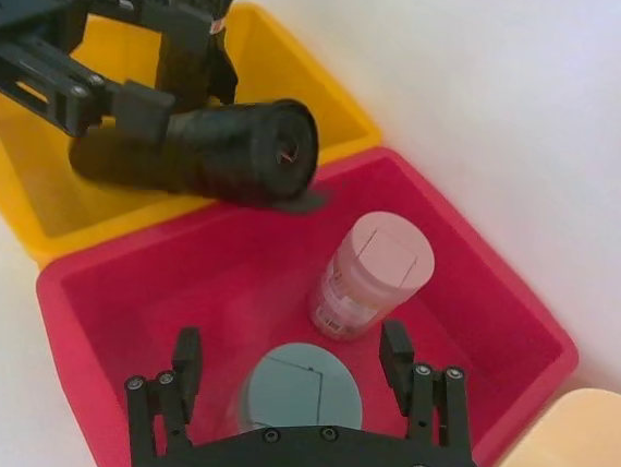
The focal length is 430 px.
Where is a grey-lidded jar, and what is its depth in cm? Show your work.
Position in the image: (300, 388)
Endpoints: (245, 386), (356, 385)
Apparent size = sqrt((356 - 245)^2 + (386 - 385)^2) = 111 px
True size ≈ 4.8 cm
Depth = focal length * true size / apparent size = 430 * 4.8 / 111 = 18.6 cm
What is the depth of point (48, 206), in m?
0.279
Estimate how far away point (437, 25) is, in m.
0.268
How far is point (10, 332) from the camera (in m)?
0.232
